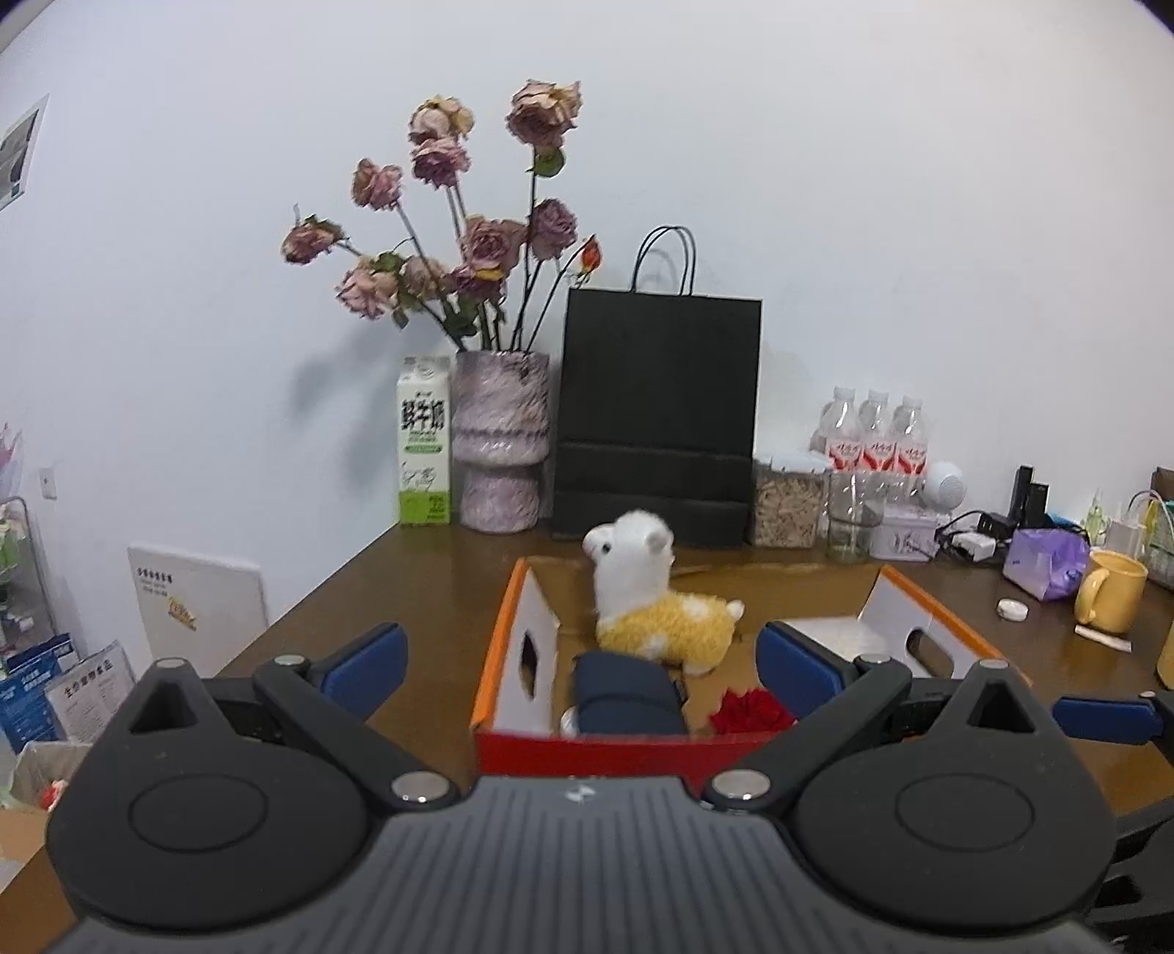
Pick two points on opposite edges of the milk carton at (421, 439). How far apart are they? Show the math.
Actual size ≈ 7.2 cm
Endpoints: (398, 440), (449, 439)
Size in the image = √((449 - 398)² + (440 - 439)²) = 51 px
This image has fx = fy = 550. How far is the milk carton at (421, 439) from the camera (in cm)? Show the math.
Distance = focal length × actual size / size in the image = 550 × 7.2 / 51 = 77.6 cm
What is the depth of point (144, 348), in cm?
83.3
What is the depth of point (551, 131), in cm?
45.8
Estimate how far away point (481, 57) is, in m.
0.680
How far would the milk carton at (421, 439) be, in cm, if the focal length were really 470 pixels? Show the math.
Distance = focal length × actual size / size in the image = 470 × 7.2 / 51 = 66.4 cm
